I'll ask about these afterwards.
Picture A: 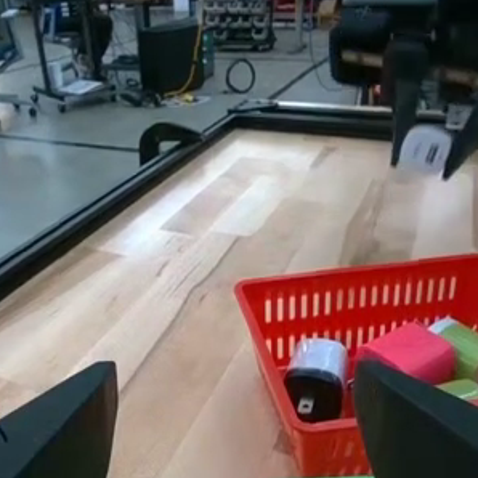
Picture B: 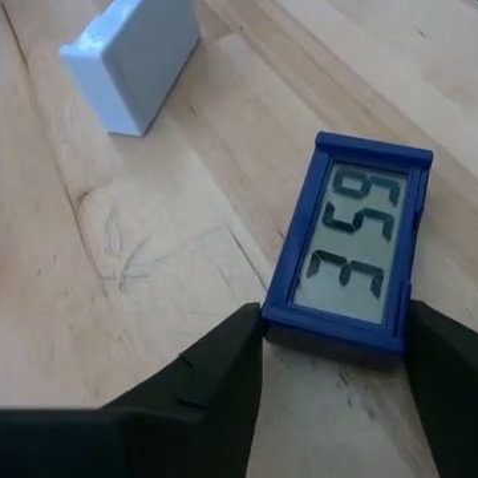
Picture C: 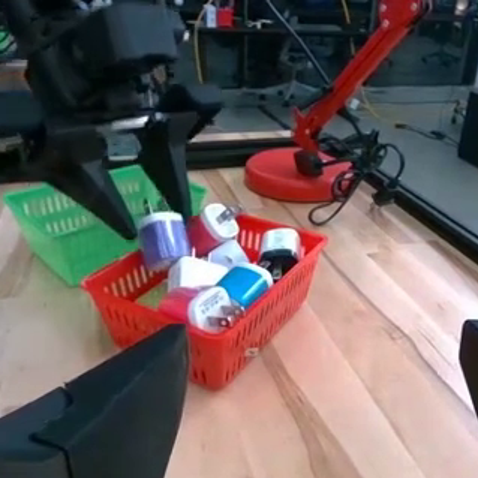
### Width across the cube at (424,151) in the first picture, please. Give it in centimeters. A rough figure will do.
3 cm

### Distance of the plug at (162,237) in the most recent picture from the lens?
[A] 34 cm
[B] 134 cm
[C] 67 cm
[A] 34 cm

